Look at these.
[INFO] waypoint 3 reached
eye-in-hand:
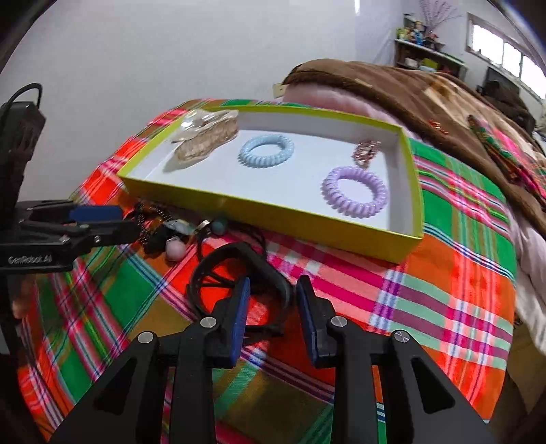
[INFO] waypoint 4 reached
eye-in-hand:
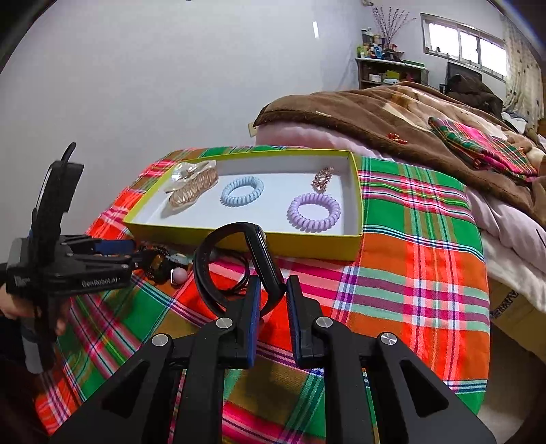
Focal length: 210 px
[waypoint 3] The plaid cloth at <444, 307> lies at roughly four inches from the camera.
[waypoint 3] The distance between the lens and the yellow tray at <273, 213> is five inches.
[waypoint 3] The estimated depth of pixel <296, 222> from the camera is five inches.
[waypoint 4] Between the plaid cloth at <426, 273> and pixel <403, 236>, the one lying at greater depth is pixel <403, 236>.
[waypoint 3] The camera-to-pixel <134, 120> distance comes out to twenty-seven inches.
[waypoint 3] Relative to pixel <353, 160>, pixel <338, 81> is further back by six inches.
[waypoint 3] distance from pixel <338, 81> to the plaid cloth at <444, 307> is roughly seventeen inches
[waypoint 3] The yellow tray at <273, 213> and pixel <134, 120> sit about thirty-eight inches from each other.
